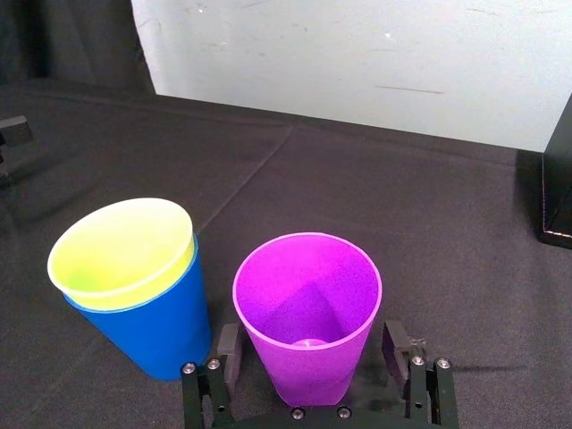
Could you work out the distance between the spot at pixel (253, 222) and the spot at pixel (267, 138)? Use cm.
Looks like 15.3 centimeters.
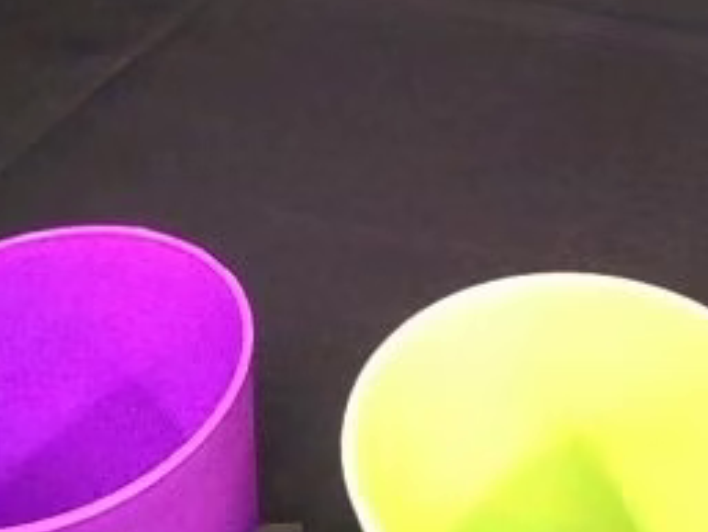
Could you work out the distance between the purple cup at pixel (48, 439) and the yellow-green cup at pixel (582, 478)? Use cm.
Looks like 9.9 centimeters.
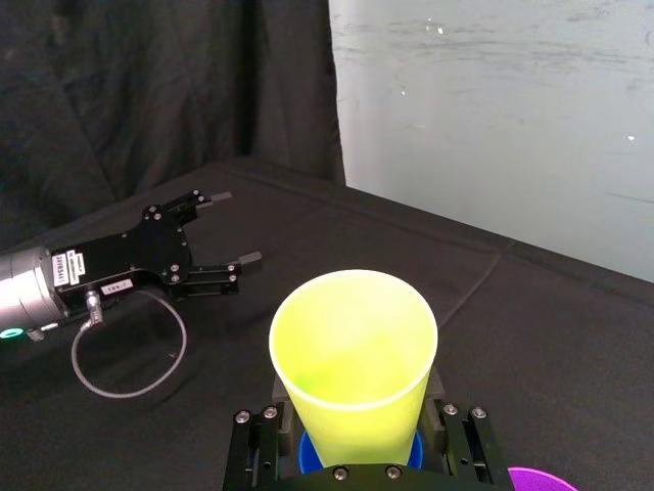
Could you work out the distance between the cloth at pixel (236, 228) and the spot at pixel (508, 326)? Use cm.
Looks like 37.9 centimeters.
